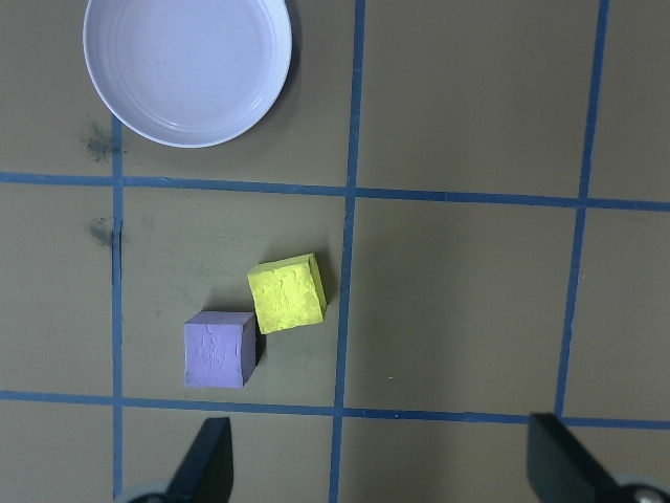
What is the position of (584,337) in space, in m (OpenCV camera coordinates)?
(0.261, 0.096, 0.519)

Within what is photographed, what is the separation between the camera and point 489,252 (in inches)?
20.01

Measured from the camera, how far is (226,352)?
0.46 meters

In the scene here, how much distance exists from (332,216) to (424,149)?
0.383 ft

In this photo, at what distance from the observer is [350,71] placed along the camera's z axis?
487mm

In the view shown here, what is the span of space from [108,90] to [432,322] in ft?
1.32

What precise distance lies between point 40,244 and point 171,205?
14.5cm

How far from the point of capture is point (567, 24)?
0.48 metres

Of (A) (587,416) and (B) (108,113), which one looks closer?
(B) (108,113)

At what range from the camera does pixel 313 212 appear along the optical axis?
504mm

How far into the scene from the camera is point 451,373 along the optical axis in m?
0.52

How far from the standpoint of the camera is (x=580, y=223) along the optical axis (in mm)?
505

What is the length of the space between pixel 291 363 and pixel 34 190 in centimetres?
32.4

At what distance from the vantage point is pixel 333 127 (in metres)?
0.49

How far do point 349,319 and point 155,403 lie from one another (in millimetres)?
231

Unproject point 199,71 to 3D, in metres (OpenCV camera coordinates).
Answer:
(-0.141, -0.177, 0.484)

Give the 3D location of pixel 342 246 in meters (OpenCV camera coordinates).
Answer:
(0.002, -0.002, 0.508)

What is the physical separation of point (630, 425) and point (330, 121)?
46.5cm

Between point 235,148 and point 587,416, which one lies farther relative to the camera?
point 587,416

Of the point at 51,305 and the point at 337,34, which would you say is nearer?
the point at 337,34

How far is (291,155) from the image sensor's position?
497mm
